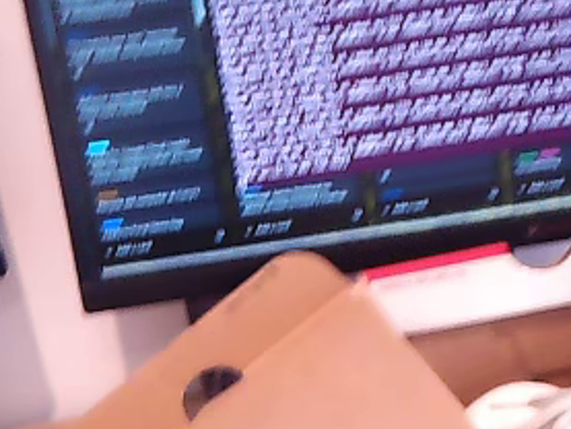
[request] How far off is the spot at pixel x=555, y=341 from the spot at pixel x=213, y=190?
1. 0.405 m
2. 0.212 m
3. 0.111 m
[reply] 2. 0.212 m
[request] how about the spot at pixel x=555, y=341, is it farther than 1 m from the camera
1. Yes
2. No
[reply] 2. No
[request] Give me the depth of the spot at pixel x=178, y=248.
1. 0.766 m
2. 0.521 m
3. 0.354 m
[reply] 2. 0.521 m
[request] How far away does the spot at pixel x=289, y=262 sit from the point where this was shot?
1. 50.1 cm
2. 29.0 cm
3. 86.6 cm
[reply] 1. 50.1 cm
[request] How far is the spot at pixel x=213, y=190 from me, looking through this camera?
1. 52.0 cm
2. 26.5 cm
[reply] 1. 52.0 cm
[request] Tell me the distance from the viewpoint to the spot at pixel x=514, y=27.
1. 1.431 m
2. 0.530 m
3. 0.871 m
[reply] 2. 0.530 m
